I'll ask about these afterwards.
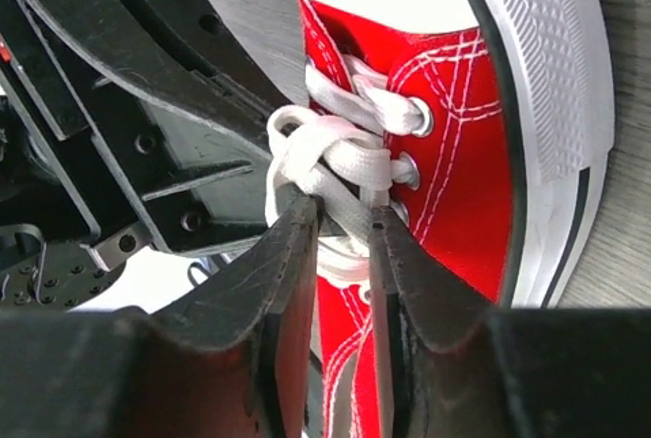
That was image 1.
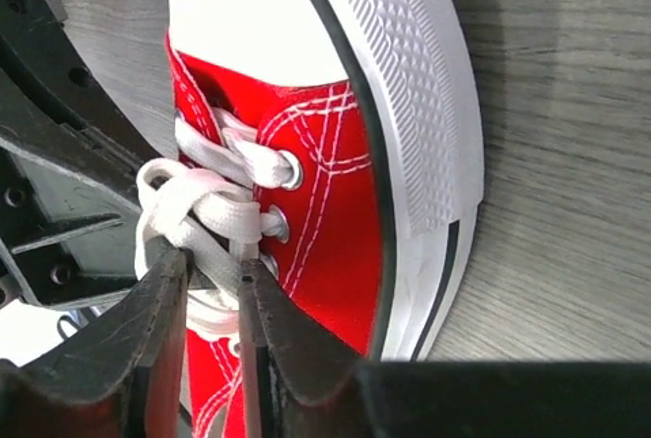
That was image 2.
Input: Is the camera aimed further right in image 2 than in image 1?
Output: yes
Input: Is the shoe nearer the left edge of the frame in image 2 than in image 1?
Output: yes
